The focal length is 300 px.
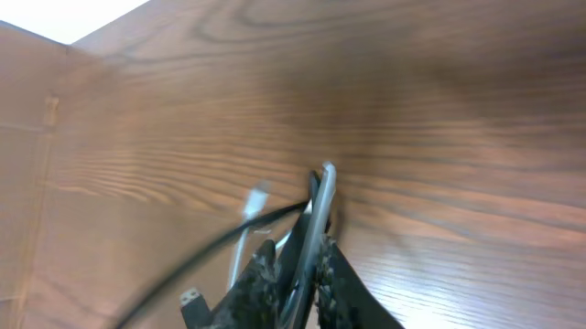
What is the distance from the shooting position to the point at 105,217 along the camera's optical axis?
0.50m

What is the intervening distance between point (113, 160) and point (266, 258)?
52.4cm

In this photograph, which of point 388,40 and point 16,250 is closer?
point 388,40

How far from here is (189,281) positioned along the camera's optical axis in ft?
1.21

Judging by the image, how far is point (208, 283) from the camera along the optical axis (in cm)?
35.1

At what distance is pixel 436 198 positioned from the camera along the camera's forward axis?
0.750 ft

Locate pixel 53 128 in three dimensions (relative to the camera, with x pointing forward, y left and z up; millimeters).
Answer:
(696, 560, 82)

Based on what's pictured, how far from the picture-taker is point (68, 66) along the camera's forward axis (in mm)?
696

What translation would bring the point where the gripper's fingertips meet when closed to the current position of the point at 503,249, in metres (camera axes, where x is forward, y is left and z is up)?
(0.107, -0.146, -0.024)

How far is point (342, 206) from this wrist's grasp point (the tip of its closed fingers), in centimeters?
18.2

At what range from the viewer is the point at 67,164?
0.63 metres

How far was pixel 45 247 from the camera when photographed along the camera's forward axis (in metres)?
0.63

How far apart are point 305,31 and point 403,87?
0.425ft

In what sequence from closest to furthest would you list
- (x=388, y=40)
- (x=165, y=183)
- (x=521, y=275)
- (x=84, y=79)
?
1. (x=521, y=275)
2. (x=388, y=40)
3. (x=165, y=183)
4. (x=84, y=79)

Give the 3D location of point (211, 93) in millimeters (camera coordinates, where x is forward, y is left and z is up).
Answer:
(392, 103, 92)

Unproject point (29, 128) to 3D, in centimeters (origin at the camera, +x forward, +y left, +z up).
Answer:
(67.2, 59.5, 7.9)

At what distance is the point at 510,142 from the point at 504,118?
18 millimetres

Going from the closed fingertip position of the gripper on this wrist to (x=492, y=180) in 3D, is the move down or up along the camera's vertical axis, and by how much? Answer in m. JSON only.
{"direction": "up", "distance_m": 0.022}

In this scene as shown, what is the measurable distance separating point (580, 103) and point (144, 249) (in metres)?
0.50

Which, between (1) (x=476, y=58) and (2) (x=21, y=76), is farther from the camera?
(2) (x=21, y=76)

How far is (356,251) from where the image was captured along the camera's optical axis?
0.26 metres

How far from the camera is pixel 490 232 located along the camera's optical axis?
0.21 metres

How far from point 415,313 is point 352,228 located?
0.08 meters

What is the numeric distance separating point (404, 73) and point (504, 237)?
0.483 ft

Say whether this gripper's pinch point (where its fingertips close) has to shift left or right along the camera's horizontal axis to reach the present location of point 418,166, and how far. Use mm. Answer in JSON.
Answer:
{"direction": "right", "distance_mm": 104}

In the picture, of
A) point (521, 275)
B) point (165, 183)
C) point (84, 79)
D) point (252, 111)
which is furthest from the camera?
point (84, 79)
